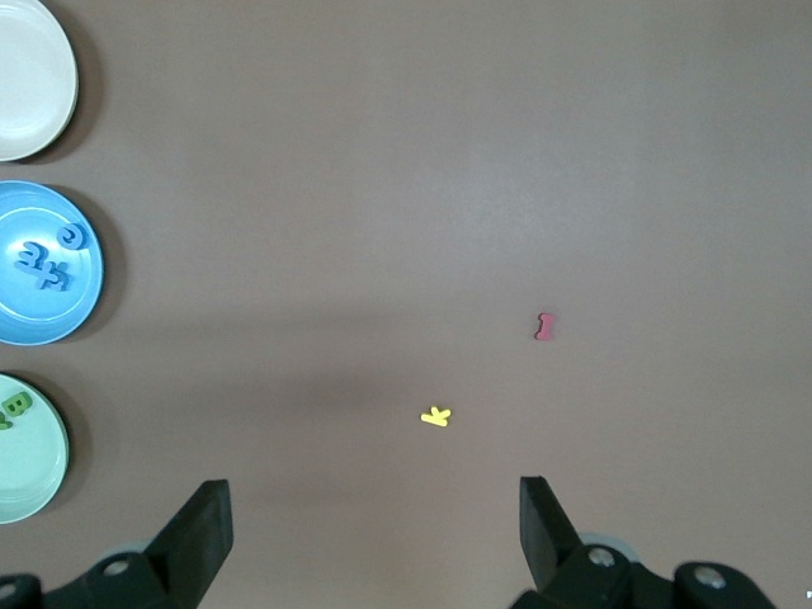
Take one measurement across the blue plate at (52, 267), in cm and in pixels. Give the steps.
Physical size ≈ 18.4 cm
Edge pixels: (52, 189), (52, 341)
Apparent size = 341 - 189 = 152 px
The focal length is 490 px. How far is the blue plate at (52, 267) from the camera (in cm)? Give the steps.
Depth = focal length × physical size / apparent size = 490 × 18.4 / 152 = 59.3 cm
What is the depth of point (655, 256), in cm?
58.5
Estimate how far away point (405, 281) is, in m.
0.60
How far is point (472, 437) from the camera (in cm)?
61.8
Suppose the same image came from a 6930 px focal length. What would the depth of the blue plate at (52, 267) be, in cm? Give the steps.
Depth = focal length × physical size / apparent size = 6930 × 18.4 / 152 = 838.9 cm
